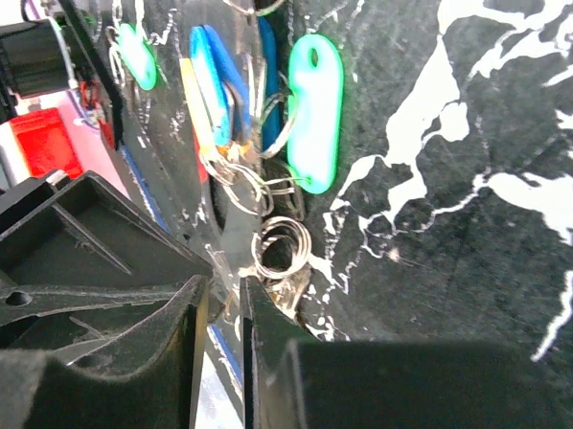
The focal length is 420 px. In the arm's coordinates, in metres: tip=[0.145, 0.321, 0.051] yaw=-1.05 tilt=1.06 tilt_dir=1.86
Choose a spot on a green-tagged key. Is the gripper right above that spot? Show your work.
Green-tagged key: pixel (314, 67)
Spot straight below the gripper: (297, 251)
Gap right in the image ~ -0.001 m
Gap up in the image ~ 0.070 m
Image right, in the arm's axes = (cos(yaw), sin(yaw)) = (cos(-1.05), sin(-1.05)) = (0.498, -0.867)
Image up, in the arm's axes = (-sin(yaw), cos(yaw)) = (0.867, 0.498)
Move = gap right * image right + gap up * image up = -0.001 * (0.498, -0.867) + 0.070 * (0.867, 0.498) = (0.060, 0.036) m
Target = tip + move = (0.145, 0.321) + (0.060, 0.036) = (0.205, 0.357) m
Distance to move = sqrt(0.060**2 + 0.036**2) = 0.070 m
Lined up (within 0.02 m)? 0.070 >= 0.02, so no
